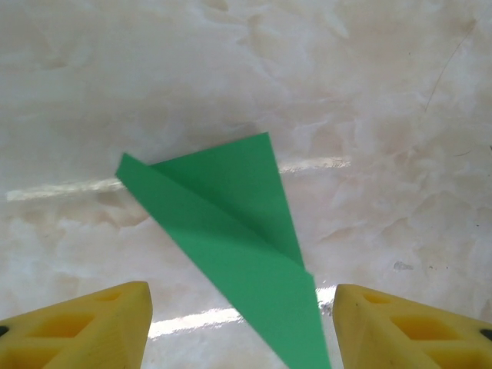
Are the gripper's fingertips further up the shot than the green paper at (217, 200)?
no
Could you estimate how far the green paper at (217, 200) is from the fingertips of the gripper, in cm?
~7.7 cm
